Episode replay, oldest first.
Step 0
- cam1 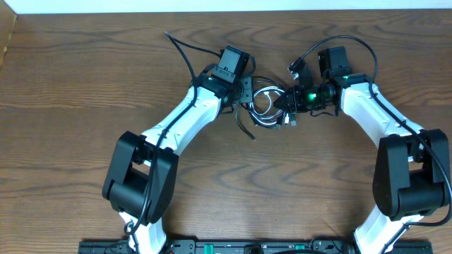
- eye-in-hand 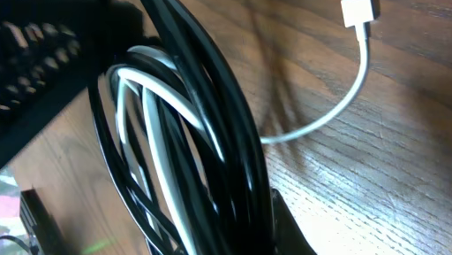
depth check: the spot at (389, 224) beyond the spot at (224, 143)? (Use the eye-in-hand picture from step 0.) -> Yes.
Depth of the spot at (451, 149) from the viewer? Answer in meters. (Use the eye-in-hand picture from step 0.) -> 0.122 m.
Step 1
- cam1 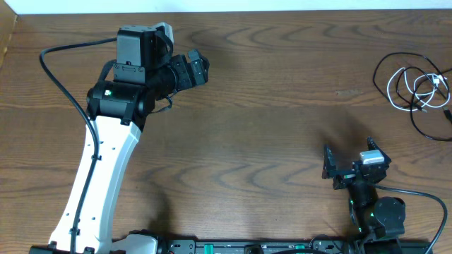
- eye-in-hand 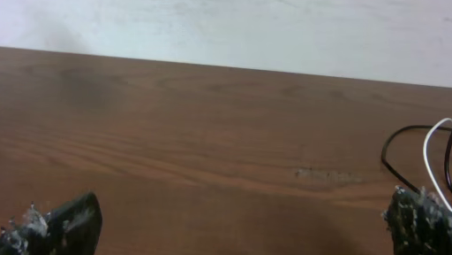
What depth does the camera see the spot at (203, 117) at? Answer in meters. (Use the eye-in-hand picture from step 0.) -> 0.076 m.
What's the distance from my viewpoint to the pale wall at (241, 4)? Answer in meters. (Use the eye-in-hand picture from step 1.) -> 0.548 m.
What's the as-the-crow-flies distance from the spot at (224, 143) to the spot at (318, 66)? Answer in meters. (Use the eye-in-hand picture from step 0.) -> 0.107 m.
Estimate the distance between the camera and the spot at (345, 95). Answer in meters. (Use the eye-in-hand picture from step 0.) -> 0.151 m.
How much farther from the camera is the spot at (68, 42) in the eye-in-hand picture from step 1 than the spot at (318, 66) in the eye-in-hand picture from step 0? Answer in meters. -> 0.505 m.
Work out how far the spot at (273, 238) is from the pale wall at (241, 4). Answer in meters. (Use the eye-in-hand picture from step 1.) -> 0.438 m.
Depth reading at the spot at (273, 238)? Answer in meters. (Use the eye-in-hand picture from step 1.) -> 0.277 m.
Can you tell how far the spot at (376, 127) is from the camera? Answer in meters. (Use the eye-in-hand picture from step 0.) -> 0.142 m.
